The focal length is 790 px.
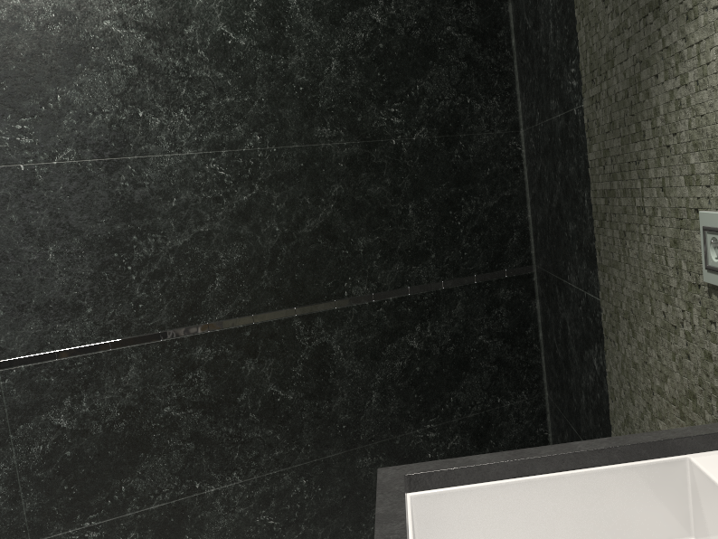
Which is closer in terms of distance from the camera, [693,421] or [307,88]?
[693,421]

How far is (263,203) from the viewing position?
107 inches

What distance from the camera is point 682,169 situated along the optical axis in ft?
4.67

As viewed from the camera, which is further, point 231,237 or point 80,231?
point 231,237

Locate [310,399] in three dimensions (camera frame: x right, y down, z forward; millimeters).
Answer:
(-166, 456, 2826)

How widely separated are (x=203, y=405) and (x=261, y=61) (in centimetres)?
115

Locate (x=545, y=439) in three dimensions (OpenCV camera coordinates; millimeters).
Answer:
(786, 723, 3264)

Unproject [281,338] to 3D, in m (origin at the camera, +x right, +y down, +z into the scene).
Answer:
(-0.26, 0.24, 2.77)

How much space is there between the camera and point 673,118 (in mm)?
1447

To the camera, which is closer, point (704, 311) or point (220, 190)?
point (704, 311)

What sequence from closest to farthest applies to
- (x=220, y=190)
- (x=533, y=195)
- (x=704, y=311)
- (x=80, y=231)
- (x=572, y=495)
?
(x=572, y=495), (x=704, y=311), (x=80, y=231), (x=220, y=190), (x=533, y=195)

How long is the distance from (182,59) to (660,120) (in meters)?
1.62

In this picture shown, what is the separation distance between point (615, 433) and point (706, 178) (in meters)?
1.06

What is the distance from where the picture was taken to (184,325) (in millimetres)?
2640

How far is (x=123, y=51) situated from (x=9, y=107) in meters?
0.36

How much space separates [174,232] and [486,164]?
1.21 metres

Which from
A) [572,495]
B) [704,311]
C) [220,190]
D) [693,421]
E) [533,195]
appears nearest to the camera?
[572,495]

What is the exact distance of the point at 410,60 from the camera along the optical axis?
2.93 metres

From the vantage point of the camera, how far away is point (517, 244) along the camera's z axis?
316cm

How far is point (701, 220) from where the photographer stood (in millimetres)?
1331

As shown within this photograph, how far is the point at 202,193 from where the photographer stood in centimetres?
265

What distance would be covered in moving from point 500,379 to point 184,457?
48.9 inches

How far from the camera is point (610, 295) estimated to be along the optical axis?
6.72ft
